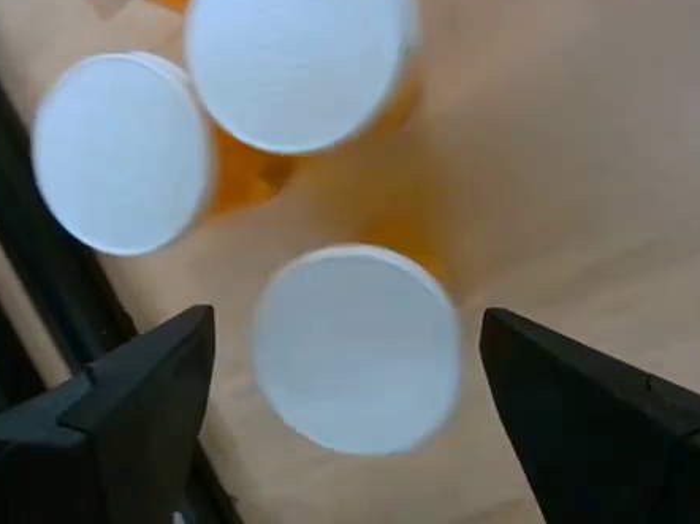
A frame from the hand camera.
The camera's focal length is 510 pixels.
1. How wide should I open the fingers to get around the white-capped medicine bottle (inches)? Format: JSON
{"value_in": 1.7}
